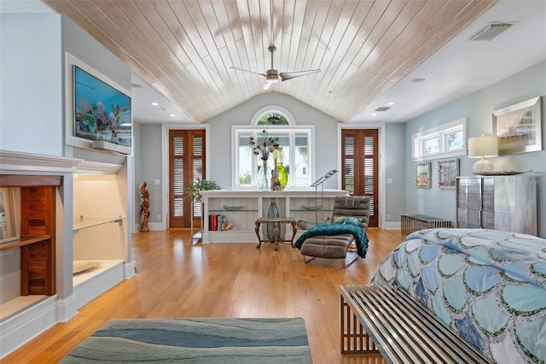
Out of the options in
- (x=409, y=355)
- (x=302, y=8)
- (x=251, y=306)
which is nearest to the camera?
(x=409, y=355)

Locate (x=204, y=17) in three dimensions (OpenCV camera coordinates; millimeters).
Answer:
(-762, -1821, 3410)

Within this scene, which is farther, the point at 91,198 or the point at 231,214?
the point at 231,214

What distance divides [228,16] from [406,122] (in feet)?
17.5

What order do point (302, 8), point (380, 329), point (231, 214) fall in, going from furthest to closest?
point (231, 214) → point (302, 8) → point (380, 329)

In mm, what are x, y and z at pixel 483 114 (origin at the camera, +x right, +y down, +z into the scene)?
(3219, -1038, 4707)

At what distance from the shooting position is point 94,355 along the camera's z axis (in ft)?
6.57

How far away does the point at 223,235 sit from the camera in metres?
5.81

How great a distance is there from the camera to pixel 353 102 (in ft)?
19.4

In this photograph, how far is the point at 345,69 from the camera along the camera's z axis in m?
4.72

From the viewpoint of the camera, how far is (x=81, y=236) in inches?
145

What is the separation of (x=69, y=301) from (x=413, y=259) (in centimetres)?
277

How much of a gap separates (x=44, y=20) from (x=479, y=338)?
3688 mm

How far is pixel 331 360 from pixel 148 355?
1180 millimetres

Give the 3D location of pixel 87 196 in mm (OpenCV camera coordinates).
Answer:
(-2229, 169, 3693)

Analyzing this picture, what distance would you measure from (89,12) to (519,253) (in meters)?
3.53

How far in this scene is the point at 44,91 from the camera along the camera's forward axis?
260 centimetres

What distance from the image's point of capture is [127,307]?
9.26 ft

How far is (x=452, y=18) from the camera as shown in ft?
9.23

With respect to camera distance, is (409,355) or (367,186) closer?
(409,355)

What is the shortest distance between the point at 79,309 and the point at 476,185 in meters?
5.09

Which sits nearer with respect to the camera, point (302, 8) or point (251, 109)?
point (302, 8)

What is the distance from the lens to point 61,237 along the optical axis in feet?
8.55
